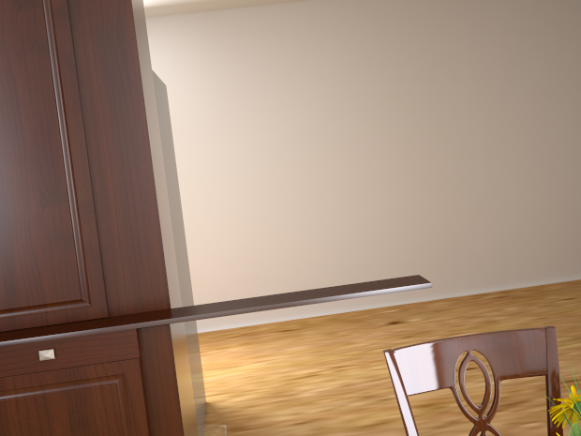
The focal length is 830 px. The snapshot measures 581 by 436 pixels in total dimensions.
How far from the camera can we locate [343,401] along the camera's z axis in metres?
4.35

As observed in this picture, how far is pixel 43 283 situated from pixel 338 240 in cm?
372

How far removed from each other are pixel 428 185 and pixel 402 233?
1.44 feet

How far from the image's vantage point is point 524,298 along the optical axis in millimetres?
6238

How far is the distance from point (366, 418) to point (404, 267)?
2.66m

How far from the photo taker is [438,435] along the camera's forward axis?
12.2 feet

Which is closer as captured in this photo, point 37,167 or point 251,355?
point 37,167

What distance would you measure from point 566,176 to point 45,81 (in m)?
4.80

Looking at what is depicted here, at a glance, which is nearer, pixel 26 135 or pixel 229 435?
pixel 26 135

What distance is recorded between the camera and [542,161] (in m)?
6.62

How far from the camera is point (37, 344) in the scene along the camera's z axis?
114 inches

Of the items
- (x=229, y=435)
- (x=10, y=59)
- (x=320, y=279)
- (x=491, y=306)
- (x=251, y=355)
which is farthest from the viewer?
(x=320, y=279)

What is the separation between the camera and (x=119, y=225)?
3.07 m

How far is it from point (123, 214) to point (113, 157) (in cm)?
21

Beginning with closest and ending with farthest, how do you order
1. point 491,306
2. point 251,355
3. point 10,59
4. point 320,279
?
point 10,59, point 251,355, point 491,306, point 320,279

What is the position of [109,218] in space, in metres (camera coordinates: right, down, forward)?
(-0.67, 0.00, 3.07)

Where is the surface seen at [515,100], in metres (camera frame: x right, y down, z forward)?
(1.80, -0.94, 6.56)

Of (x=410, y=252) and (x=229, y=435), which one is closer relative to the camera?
(x=229, y=435)

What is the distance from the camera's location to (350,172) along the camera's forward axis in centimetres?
650

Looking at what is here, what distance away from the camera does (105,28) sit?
9.87ft

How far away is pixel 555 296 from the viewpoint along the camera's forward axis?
243 inches

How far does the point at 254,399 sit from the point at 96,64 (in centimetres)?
226

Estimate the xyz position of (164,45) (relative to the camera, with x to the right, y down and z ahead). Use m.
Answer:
(-0.97, -1.32, 6.31)
